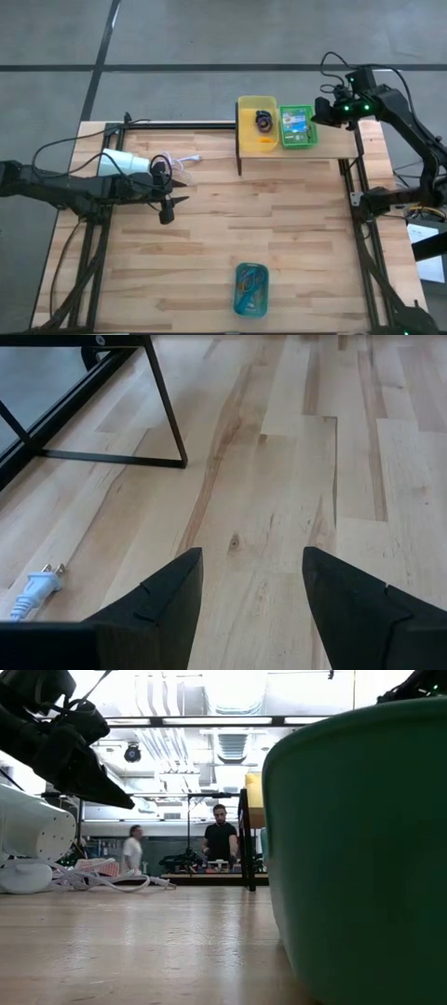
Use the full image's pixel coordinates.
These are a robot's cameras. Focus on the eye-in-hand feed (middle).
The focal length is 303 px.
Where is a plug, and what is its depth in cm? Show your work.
Location: (39, 586)
Edges: (27, 580), (45, 601)
Span in the image = √((45 − 27)² + (601 − 580)²) = 28 px
Actual span ≈ 2.2 cm
Distance = focal length × actual span ÷ span in the image = 303 × 2.2 ÷ 28 = 23.8 cm
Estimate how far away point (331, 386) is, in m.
0.408
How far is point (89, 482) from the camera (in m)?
0.332
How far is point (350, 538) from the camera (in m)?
0.252
